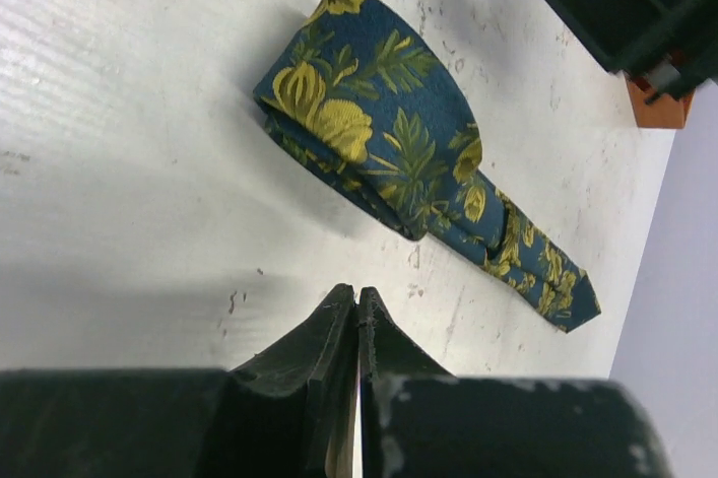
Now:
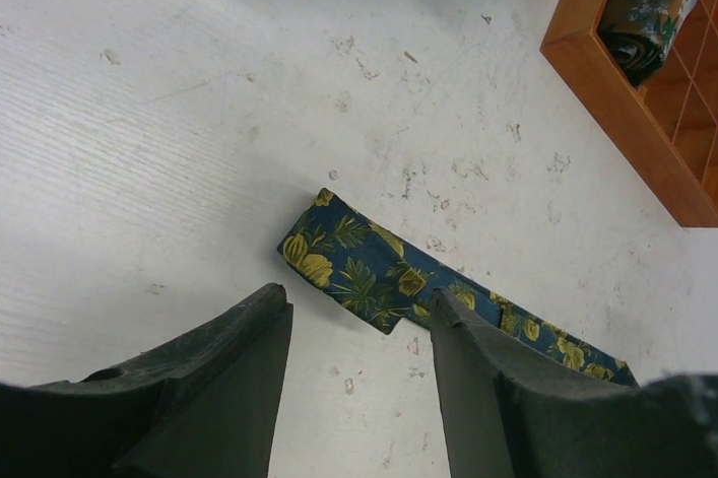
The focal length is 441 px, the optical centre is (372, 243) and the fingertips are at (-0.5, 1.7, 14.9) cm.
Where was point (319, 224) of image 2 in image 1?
[344, 46]
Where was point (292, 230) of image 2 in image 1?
[286, 58]
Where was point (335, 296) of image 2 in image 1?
[371, 179]
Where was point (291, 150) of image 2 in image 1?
out of view
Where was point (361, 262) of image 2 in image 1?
[417, 120]
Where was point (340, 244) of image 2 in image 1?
[386, 84]
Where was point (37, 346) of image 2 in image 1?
out of view
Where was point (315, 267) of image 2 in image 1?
[342, 124]
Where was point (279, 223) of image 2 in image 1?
[251, 53]
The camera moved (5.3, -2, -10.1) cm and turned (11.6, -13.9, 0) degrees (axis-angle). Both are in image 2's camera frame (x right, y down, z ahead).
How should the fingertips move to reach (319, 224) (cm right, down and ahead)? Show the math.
In image 1: (344, 46)
Lens distortion: small
Without the rotation = (344, 46) rotated by (-11.6, 13.9, 0) degrees = (451, 144)
Shift in x = 451 − 319 = 132 px
Pixels from centre = 451 − 372 = 79 px
Depth = (focal length × move right − pixels from centre × move ahead) ÷ shift = (441 × 5.3 − 79 × (-10.1)) ÷ 132 = (2337.3 − (-797.9)) ÷ 132 = 3135.2 ÷ 132 = 23.8 cm
Right of the camera = (x − centre x) × depth ÷ focal length = (319 − 372) × 23.8 ÷ 441 = -2.9 cm
Down from the camera = (y − centre y) × depth ÷ focal length = (224 − 243) × 23.8 ÷ 441 = -1.0 cm
From the fingertips = (right, down, depth) − fingertips = (-2.9, -1.0, 23.8) − (-0.5, 1.7, 14.9) = (-2.4, -2.7, 8.9) cm
Between the fingers? no
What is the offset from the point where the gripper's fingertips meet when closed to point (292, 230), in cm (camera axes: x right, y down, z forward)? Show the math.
In image 1: (286, 58)
Lens distortion: small
Without the rotation = (286, 58) rotated by (-11.6, 13.9, 0) degrees = (396, 158)
Shift in x = 396 − 292 = 104 px
Pixels from centre = 396 − 372 = 24 px
Depth = (focal length × move right − pixels from centre × move ahead) ÷ shift = (441 × 5.3 − 24 × (-10.1)) ÷ 104 = (2337.3 − (-242.4)) ÷ 104 = 2579.7 ÷ 104 = 24.8 cm
Right of the camera = (x − centre x) × depth ÷ focal length = (292 − 372) × 24.8 ÷ 441 = -4.5 cm
Down from the camera = (y − centre y) × depth ÷ focal length = (230 − 243) × 24.8 ÷ 441 = -0.7 cm
From the fingertips = (right, down, depth) − fingertips = (-4.5, -0.7, 24.8) − (-0.5, 1.7, 14.9) = (-4.0, -2.4, 9.9) cm
Between the fingers? no
